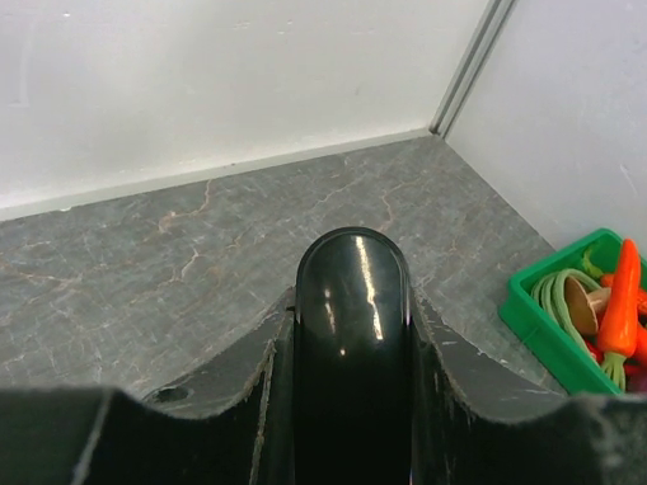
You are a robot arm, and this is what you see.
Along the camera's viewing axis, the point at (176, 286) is 527 mm out.
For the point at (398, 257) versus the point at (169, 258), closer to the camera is the point at (398, 257).
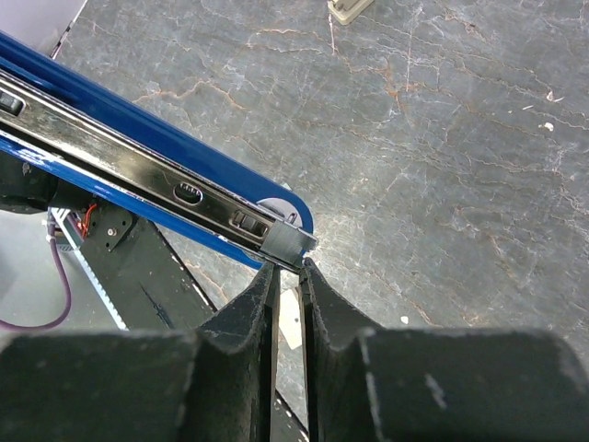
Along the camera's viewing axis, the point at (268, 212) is 134 mm out.
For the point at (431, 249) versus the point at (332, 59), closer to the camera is the point at (431, 249).
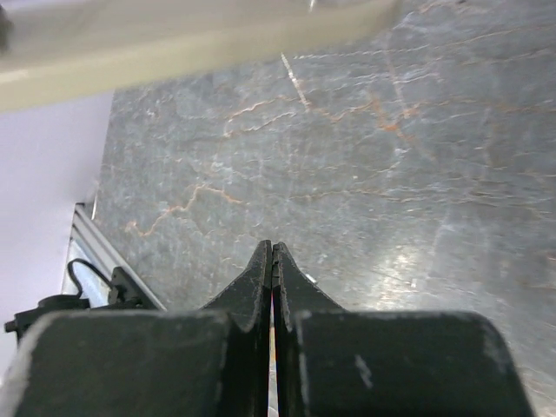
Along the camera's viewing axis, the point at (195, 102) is 407 mm out.
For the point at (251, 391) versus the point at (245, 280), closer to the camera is the point at (251, 391).
